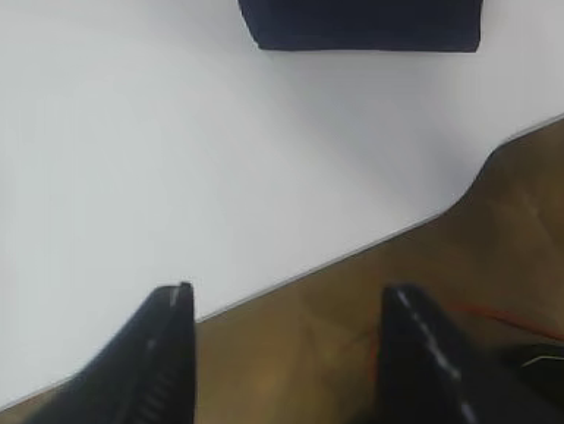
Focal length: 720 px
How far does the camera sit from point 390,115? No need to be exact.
around 43 cm
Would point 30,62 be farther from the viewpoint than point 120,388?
yep
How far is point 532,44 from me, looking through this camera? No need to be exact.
around 44 cm
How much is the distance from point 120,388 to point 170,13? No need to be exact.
around 39 cm
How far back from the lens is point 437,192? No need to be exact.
around 42 cm
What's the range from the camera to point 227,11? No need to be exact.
around 44 cm
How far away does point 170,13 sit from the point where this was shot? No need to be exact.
around 44 cm
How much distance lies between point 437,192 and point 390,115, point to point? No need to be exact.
around 5 cm
